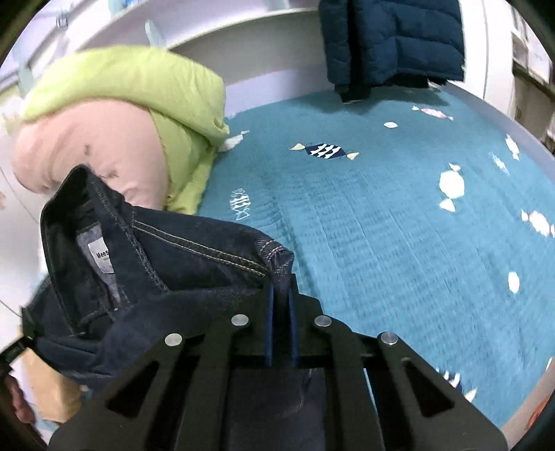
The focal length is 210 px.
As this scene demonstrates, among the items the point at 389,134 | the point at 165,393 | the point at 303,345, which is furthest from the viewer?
the point at 389,134

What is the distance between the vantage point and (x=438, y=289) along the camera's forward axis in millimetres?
265

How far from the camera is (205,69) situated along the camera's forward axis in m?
0.49

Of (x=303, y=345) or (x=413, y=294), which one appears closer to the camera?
(x=303, y=345)

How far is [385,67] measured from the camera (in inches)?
17.87

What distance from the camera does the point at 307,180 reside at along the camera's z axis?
493mm

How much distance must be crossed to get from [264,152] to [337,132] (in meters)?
0.24

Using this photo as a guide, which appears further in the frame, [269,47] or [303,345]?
[269,47]

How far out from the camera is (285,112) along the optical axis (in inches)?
30.15

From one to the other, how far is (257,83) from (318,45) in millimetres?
308

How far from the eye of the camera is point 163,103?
1.169 feet

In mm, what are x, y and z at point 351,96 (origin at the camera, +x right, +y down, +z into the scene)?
(253, -436, 597)

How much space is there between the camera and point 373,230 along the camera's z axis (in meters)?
0.37

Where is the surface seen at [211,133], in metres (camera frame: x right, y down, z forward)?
(-0.158, -0.224, 0.466)

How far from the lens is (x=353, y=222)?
39.1cm

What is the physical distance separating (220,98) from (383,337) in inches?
24.28

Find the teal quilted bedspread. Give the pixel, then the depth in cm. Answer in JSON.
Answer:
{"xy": [398, 226], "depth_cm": 36.1}

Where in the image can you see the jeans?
(180, 263)

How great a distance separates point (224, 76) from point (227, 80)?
0.082ft
